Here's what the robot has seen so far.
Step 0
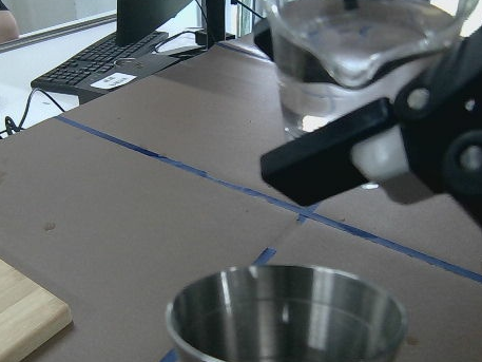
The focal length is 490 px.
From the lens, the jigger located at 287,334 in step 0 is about 14.9 centimetres away.
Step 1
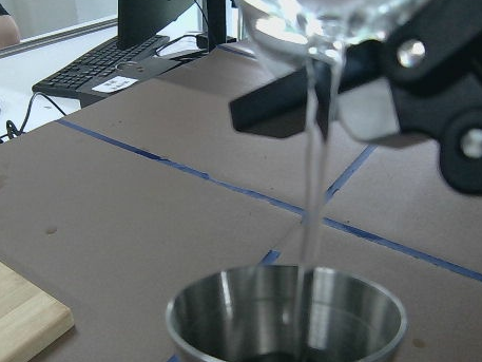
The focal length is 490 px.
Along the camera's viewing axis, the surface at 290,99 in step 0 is 13.1 centimetres out.
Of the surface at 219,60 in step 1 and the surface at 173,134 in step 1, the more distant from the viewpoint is the surface at 219,60 in step 1.
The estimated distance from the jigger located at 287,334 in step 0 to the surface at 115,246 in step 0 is 34.2 centimetres.
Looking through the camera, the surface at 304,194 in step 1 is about 54.6 centimetres away.
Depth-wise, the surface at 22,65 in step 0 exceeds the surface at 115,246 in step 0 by 69.6 centimetres.
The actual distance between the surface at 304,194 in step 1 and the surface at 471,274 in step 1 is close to 18.5 centimetres.
